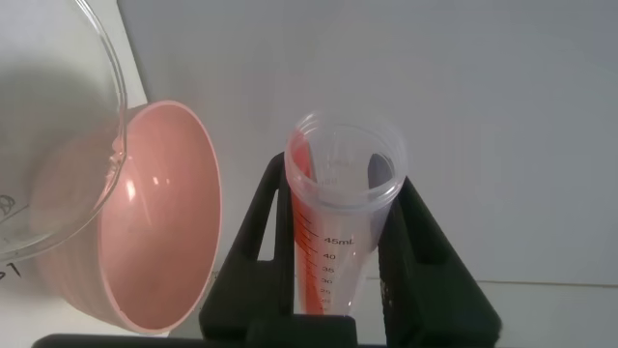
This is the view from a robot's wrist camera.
From this vantage point, how far off is point [427, 116]?
A. 0.279 m B. 0.128 m C. 0.605 m
A
Point [101, 48] and point [593, 213]: distance?
A. 0.477 m B. 0.299 m
A
Estimate how far point [578, 130] lies from point [427, 116] in the physical scene.
A. 0.134 m B. 0.223 m
A
How far would I have to move to get from point [344, 104] to point [158, 117] in a straight line?
A. 0.153 m B. 0.275 m
A
